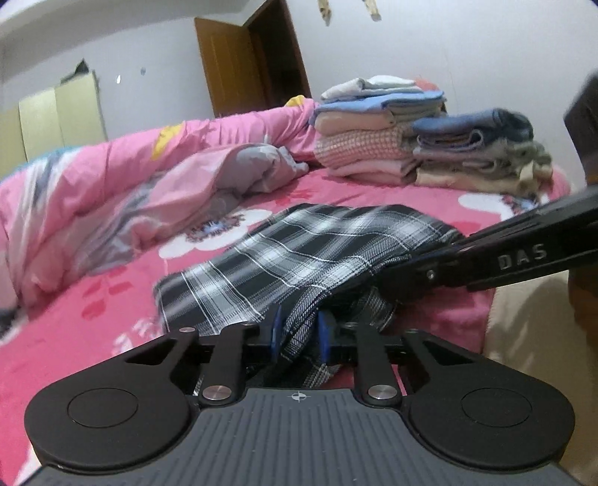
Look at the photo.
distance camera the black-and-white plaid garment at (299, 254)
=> roughly 24.3 centimetres
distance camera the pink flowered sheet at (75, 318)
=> roughly 30.9 centimetres
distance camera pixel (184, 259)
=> roughly 43.8 centimetres
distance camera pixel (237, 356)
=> roughly 7.8 centimetres
